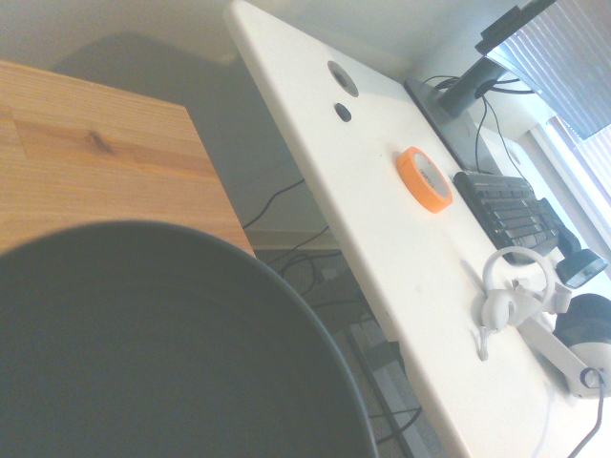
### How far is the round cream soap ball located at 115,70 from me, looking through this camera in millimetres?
round cream soap ball not visible

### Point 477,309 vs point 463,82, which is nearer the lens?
point 477,309

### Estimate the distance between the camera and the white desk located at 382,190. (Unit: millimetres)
751

